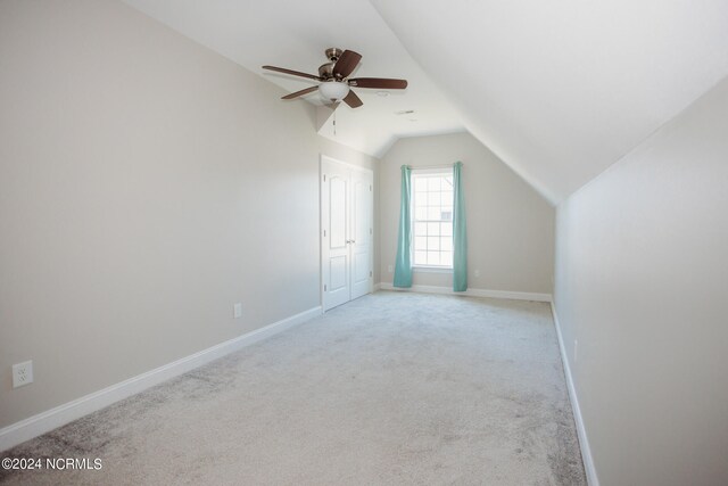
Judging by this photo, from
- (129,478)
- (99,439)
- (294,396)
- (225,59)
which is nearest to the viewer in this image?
(129,478)

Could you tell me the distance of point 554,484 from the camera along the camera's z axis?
5.66 ft

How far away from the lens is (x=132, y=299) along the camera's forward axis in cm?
271

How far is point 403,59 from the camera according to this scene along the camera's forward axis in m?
3.51

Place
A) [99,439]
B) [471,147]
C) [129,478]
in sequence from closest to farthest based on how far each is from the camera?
[129,478] → [99,439] → [471,147]

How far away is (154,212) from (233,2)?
5.19 ft

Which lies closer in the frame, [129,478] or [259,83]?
[129,478]

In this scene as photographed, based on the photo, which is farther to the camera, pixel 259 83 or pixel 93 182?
pixel 259 83

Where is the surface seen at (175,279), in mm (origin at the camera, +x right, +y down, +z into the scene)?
(-1491, 288, 3041)

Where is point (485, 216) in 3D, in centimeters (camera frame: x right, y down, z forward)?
(196, -42, 621)

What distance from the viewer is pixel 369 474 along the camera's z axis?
71.5 inches

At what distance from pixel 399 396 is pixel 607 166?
6.18 feet

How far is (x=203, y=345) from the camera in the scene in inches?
130

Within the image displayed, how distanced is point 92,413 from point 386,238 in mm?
5127

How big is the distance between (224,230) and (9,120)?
168 cm

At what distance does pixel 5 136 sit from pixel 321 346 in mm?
2756

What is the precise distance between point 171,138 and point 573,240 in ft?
10.4

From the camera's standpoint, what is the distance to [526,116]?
1.80 meters

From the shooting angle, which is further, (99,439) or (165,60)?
(165,60)

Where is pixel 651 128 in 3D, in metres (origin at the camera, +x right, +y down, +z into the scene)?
(0.73, -0.29, 0.98)

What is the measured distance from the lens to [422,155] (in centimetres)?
659

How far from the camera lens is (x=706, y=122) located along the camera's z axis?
704mm

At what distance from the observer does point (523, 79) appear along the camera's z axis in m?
1.35
